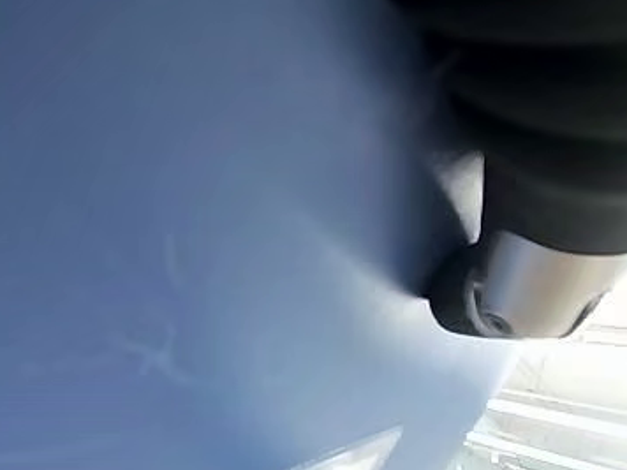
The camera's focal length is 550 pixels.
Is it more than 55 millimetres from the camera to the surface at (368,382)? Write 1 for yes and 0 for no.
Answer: 1
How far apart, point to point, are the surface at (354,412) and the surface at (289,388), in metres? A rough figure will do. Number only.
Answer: 0.03
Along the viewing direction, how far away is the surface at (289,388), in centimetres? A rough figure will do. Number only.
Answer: 7
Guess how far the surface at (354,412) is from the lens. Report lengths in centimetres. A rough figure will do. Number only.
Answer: 10
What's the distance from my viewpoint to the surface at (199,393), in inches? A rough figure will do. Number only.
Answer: 2
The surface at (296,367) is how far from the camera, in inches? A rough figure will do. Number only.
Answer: 3
